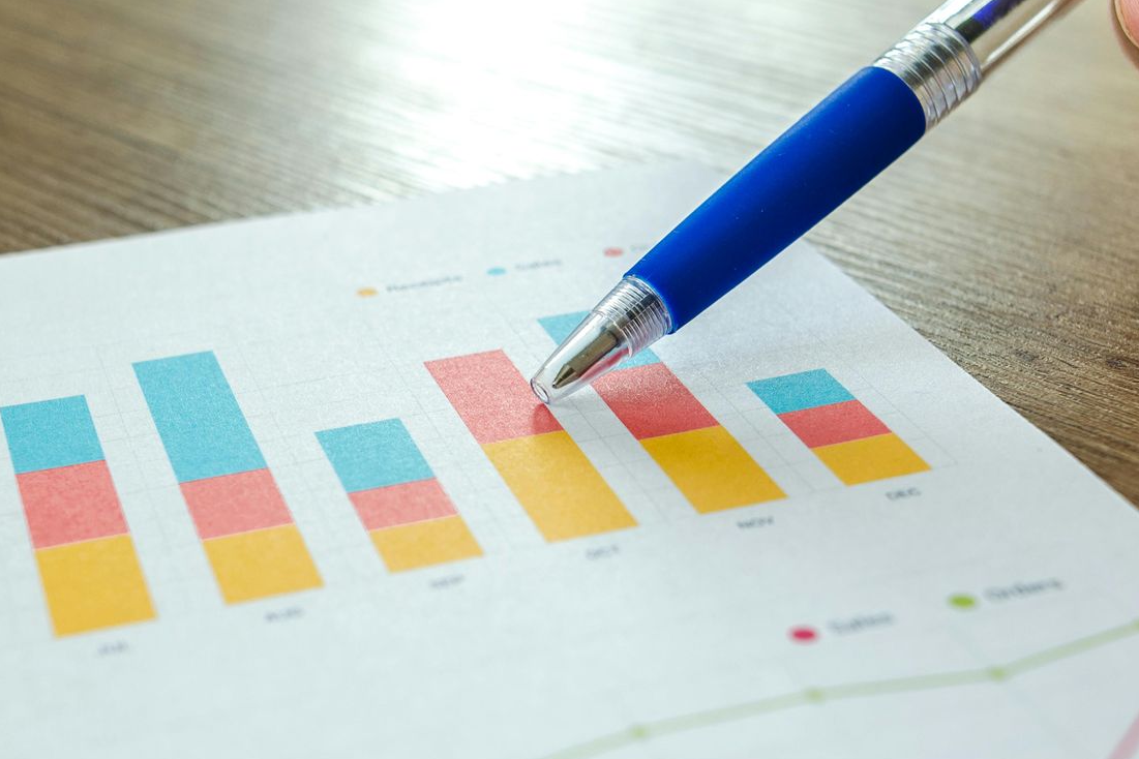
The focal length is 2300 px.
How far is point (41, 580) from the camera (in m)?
0.21
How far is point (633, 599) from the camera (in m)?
0.21
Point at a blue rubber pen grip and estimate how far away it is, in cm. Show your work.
Pixel: (783, 193)
Endpoints: (660, 297), (906, 90)
Span in the image = √((906 − 660)² + (297 − 90)²) = 322 px
Physical span ≈ 3.5 cm
Depth = focal length × physical span ÷ span in the image = 2300 × 3.5 ÷ 322 = 25.0 cm
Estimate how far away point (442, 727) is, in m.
0.20
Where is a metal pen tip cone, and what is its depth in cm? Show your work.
Pixel: (602, 340)
Endpoints: (537, 394), (656, 295)
Span in the image = √((656 − 537)² + (394 − 295)²) = 155 px
Physical span ≈ 1.6 cm
Depth = focal length × physical span ÷ span in the image = 2300 × 1.6 ÷ 155 = 23.7 cm
